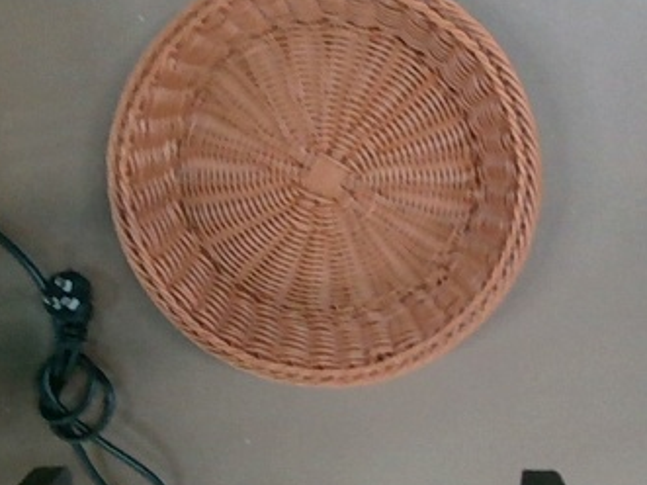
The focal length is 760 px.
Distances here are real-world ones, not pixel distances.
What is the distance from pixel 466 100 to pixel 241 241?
194 mm

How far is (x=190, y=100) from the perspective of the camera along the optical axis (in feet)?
1.785

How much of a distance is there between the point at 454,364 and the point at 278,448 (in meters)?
0.162

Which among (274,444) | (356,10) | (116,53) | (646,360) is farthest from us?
(274,444)

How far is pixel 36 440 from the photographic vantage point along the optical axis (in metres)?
0.643

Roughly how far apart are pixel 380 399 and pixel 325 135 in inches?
8.68

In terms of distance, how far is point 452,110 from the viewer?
537 mm

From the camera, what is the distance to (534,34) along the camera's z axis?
53.3 cm

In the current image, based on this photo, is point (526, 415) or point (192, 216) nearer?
point (192, 216)

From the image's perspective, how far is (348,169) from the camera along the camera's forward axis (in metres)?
0.549

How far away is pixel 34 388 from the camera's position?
24.79 inches

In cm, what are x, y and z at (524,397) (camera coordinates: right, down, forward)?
(16.3, 12.6, 60.7)

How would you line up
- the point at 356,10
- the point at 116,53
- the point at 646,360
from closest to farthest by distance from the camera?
the point at 356,10 → the point at 116,53 → the point at 646,360

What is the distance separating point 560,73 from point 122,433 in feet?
1.472

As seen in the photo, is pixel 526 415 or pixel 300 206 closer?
pixel 300 206

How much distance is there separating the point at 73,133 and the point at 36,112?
0.031 metres

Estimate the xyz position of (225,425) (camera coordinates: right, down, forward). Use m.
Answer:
(-0.080, 0.150, 0.629)

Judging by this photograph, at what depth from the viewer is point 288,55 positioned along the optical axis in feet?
1.749

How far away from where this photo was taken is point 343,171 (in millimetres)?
550

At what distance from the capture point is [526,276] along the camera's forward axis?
0.580m

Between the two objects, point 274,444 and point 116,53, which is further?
point 274,444

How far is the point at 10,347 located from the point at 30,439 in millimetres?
83

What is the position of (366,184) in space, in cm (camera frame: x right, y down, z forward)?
(3.2, -4.2, 55.2)
